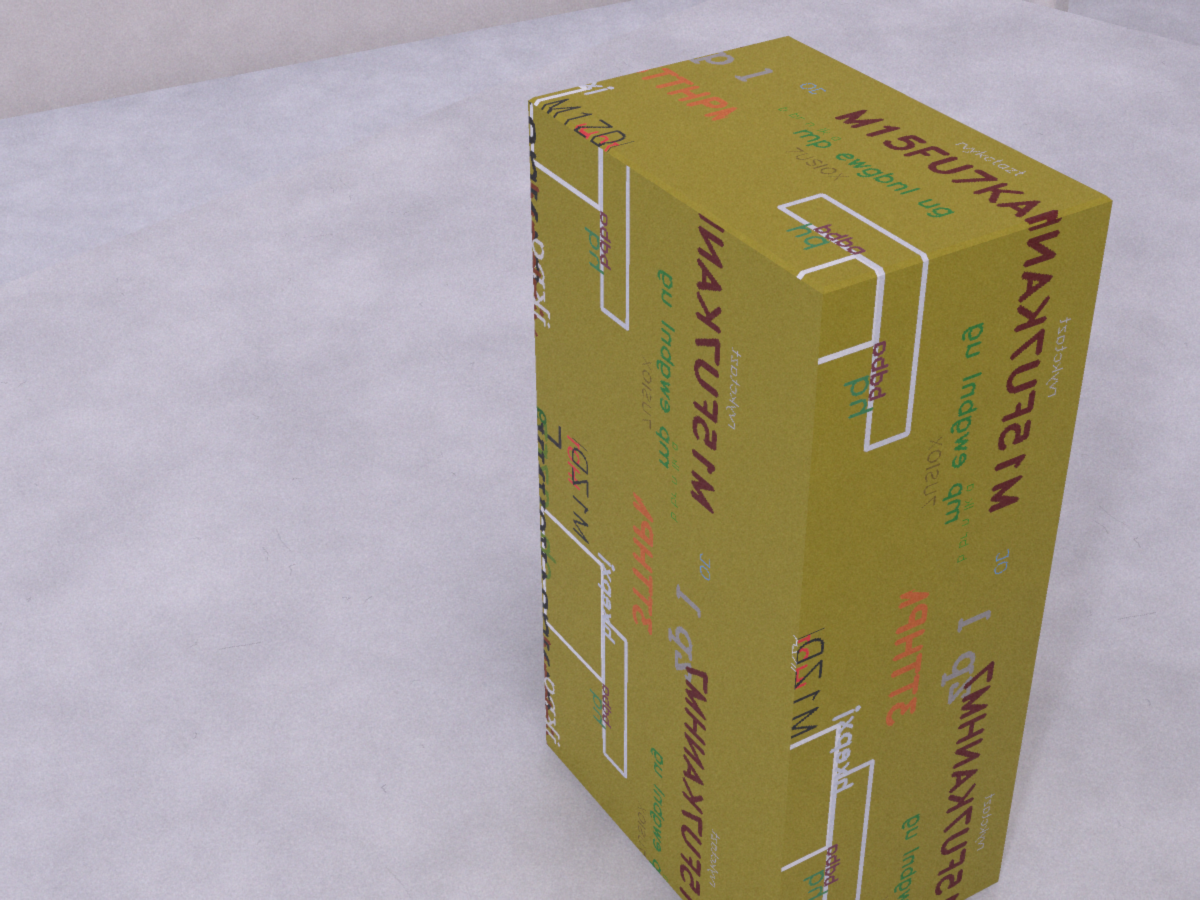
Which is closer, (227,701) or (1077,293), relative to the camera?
(1077,293)

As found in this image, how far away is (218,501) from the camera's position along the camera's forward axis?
51.8cm

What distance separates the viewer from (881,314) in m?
0.29

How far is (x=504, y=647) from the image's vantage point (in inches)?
18.23

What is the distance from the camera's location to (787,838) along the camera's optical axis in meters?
0.34

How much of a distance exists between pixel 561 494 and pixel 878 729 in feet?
0.28

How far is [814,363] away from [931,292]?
0.077 ft

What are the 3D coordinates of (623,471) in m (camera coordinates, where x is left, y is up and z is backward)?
(-0.005, -0.004, -0.353)

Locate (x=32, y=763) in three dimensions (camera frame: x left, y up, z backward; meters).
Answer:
(0.135, -0.075, -0.428)

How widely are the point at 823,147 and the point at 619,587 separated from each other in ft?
0.34

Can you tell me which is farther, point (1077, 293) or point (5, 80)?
point (5, 80)

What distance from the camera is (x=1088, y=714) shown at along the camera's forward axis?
0.44 m

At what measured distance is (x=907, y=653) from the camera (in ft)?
1.10

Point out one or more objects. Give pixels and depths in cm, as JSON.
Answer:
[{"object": "box", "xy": [799, 466], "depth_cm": 29.7}]

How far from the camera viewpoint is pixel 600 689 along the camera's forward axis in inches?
15.52

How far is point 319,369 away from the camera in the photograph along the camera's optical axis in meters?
0.58

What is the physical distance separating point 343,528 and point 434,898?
14.2 centimetres
